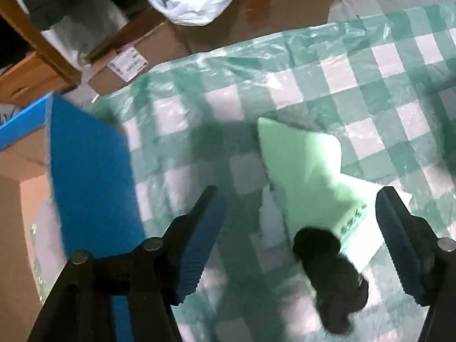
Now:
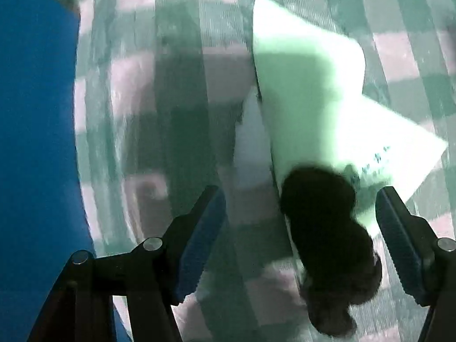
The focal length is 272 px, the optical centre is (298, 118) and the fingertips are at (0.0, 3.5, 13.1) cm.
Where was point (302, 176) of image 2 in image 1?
[305, 231]
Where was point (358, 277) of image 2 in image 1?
[349, 289]
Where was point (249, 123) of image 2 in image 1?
[267, 207]
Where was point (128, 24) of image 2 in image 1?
[170, 143]
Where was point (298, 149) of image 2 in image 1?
[301, 218]
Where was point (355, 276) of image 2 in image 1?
[347, 287]
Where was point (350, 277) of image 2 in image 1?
[343, 285]
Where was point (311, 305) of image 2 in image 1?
[321, 313]
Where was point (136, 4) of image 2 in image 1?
[173, 128]
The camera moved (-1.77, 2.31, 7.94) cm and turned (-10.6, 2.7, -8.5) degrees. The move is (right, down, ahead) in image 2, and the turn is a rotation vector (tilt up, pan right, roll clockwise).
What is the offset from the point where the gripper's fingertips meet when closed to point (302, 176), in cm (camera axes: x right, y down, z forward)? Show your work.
In image 1: (305, 231)
Lens distortion: too large to triangulate
Depth ≈ 13.8 cm
Right of the camera = (x − centre x) × depth ÷ focal length = (302 − 298) × 13.8 ÷ 272 = 0.2 cm
Down from the camera = (y − centre y) × depth ÷ focal length = (176 − 118) × 13.8 ÷ 272 = 2.9 cm
Offset = (right, down, depth) − fingertips = (0.2, 2.9, 13.8) − (0.0, 3.5, 13.1) = (0.2, -0.6, 0.7) cm
Between the fingers? maybe
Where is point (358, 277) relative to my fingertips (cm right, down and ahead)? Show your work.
In image 1: (349, 289)
Lens distortion: too large to triangulate
Depth ≈ 11.4 cm
Right of the camera ≈ 2.9 cm
Down from the camera ≈ 7.8 cm
Offset = (right, down, depth) − fingertips = (2.9, 7.8, 11.4) − (0.0, 3.5, 13.1) = (2.9, 4.3, -1.7) cm
Between the fingers? no
